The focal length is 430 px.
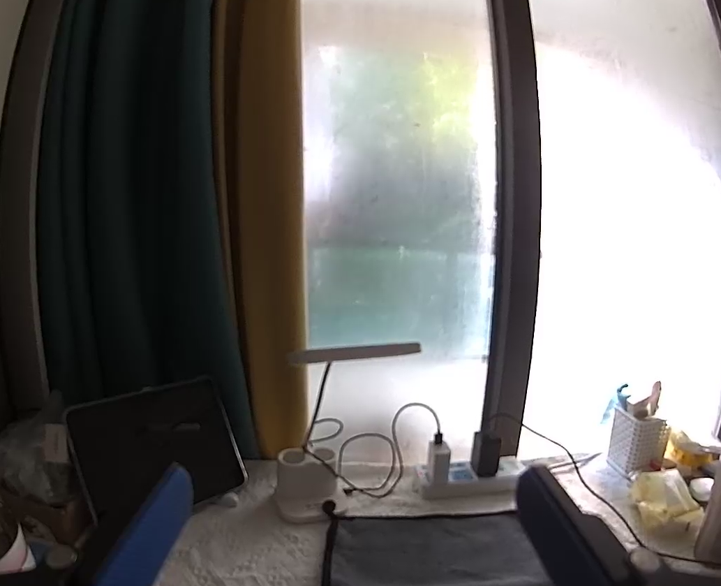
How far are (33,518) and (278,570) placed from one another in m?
0.342

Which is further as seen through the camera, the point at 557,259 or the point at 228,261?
the point at 557,259

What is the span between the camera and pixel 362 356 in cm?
44.9

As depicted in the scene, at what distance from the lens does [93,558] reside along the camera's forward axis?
60 mm

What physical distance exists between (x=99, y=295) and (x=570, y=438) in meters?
0.963

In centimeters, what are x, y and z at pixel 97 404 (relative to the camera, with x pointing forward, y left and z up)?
(47.6, 35.0, -13.7)

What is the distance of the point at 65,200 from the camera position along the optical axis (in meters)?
0.535

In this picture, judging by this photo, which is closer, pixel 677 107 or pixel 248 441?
pixel 248 441

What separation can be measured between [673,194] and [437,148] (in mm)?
593

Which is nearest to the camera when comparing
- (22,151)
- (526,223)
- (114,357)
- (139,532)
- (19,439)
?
(139,532)

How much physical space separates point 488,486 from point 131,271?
2.178 ft

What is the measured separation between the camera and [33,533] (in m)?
0.379

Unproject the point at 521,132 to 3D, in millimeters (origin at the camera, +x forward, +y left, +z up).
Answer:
(746, -306, 318)

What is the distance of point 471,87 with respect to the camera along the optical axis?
772 millimetres

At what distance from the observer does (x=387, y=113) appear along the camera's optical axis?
767 mm

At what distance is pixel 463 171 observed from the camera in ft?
2.599

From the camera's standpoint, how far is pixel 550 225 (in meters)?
0.788

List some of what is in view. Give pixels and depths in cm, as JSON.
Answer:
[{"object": "tablet", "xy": [153, 453], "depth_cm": 50.8}, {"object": "white desk lamp", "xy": [311, 489], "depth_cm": 57.8}, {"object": "dark grey towel", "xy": [433, 563], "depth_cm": 44.0}, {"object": "power strip", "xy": [467, 478], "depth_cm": 62.2}]
